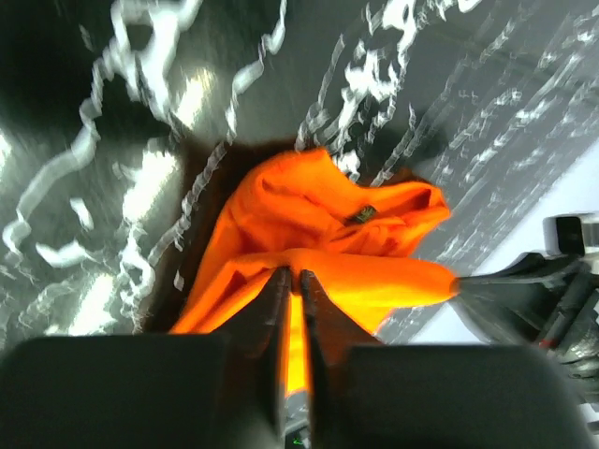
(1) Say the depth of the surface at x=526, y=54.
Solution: 26.8 cm
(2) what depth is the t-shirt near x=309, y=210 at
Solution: 19.9 cm
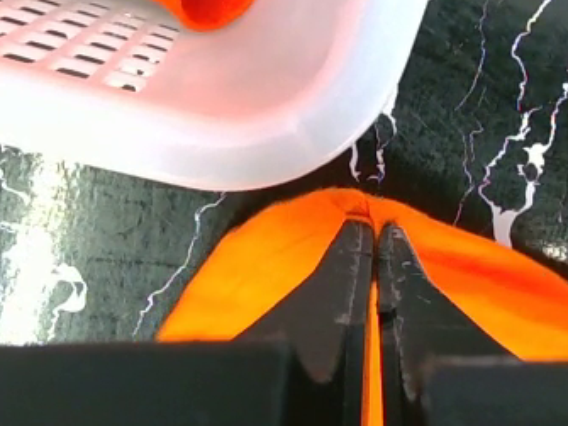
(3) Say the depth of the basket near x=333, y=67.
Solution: 13.6 cm
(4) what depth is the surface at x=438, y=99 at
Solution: 24.2 cm
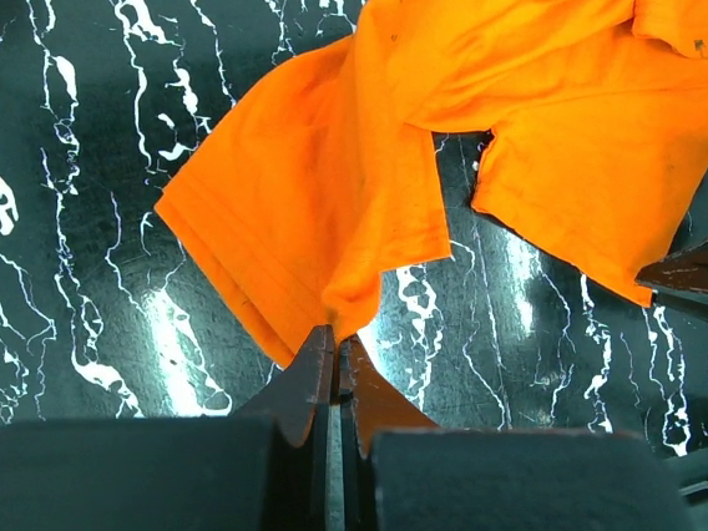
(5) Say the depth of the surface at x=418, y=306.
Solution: 34.2 cm
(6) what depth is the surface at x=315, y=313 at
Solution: 32.0 cm
